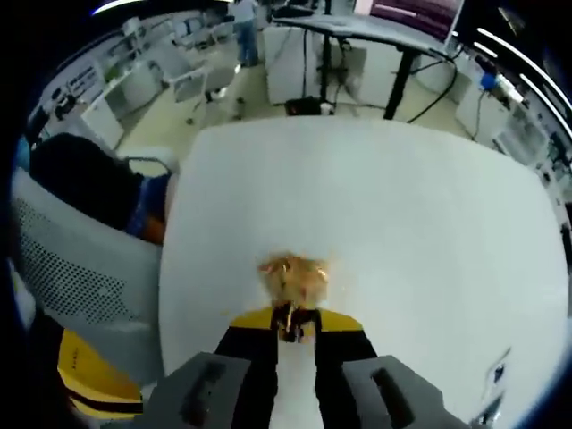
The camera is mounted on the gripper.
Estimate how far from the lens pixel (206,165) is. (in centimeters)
About 17.7 cm.
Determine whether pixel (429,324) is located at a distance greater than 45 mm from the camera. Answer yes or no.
Yes.
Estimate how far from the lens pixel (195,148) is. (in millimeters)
About 191 mm.
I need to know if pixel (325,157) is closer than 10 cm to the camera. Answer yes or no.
No.
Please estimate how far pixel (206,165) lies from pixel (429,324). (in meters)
About 0.257 m.
